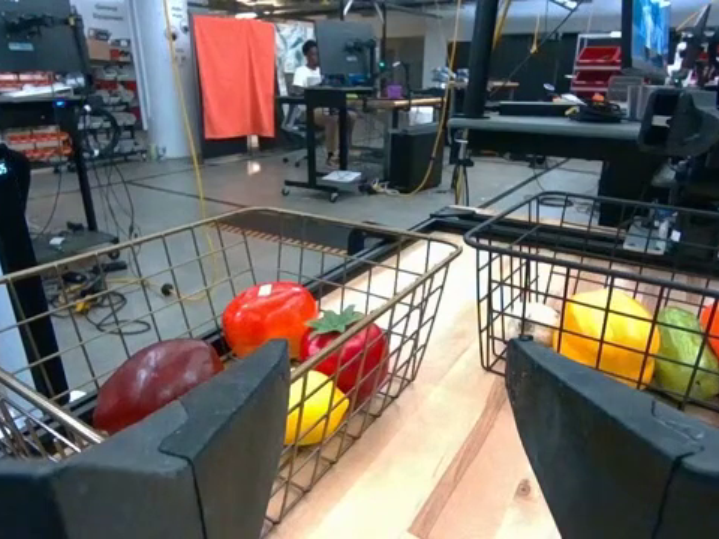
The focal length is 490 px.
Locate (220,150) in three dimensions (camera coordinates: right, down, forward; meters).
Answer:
(-1.758, -1.507, 6.135)

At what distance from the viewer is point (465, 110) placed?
3.790ft

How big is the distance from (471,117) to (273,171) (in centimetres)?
447.1

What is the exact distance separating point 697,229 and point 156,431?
72.9cm

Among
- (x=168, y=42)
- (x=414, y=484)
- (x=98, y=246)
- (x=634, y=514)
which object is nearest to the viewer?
(x=634, y=514)

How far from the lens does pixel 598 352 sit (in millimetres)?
368

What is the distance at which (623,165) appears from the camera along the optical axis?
37.76 inches

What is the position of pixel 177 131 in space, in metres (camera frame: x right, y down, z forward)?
(-2.218, -1.685, 5.882)

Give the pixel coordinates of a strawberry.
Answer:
[348, 355]

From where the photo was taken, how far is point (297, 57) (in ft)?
19.428

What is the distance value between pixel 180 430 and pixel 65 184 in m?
4.803

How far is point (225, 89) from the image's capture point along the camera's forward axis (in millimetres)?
5771

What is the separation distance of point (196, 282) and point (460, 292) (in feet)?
8.111

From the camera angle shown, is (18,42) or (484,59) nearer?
(484,59)

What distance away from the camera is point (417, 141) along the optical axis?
15.161ft

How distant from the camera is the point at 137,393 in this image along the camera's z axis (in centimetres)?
28.8

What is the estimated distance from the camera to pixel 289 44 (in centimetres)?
585.4

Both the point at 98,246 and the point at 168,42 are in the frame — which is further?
the point at 168,42
